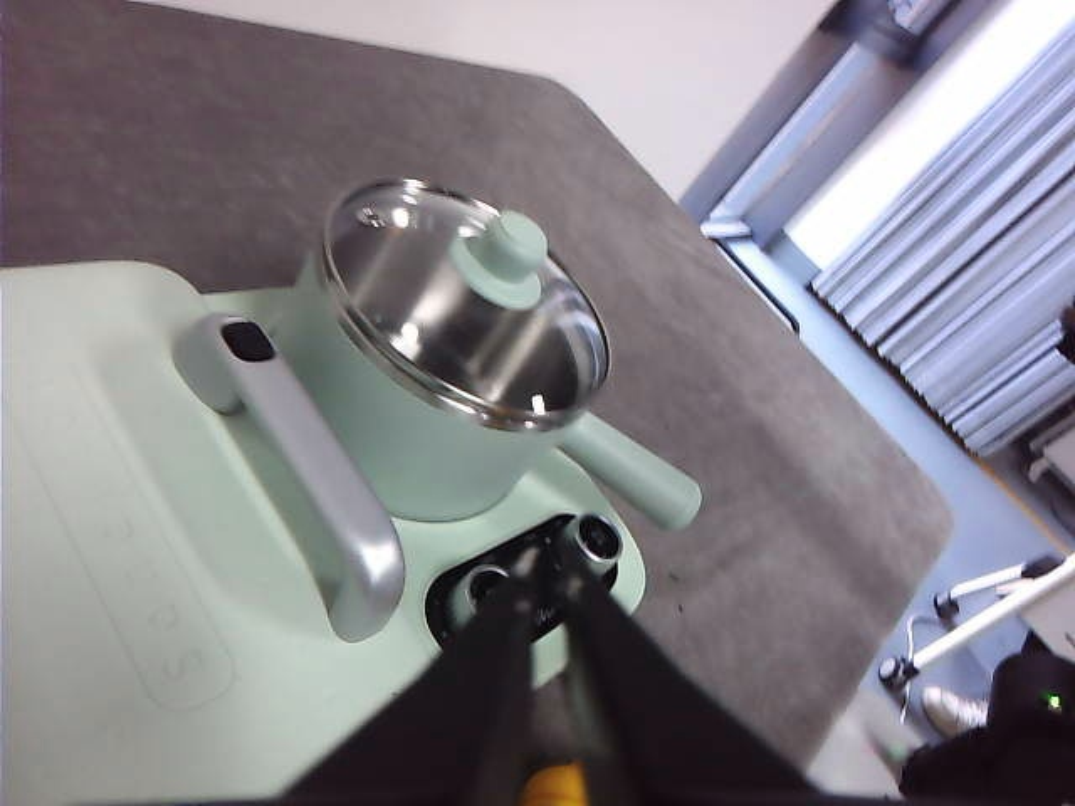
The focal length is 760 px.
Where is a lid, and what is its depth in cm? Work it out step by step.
Pixel: (449, 289)
Edges: (324, 246), (607, 362)
Span in pixels = √((607 - 324)² + (362 - 246)²) = 306 px
Actual span ≈ 15.3 cm
Depth = focal length · actual span / span in pixels = 760 · 15.3 / 306 = 38.0 cm
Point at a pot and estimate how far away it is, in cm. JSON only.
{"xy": [479, 373], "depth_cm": 33.2}
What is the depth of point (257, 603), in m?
0.273
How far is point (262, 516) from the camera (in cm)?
29.6
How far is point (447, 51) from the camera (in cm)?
91.6
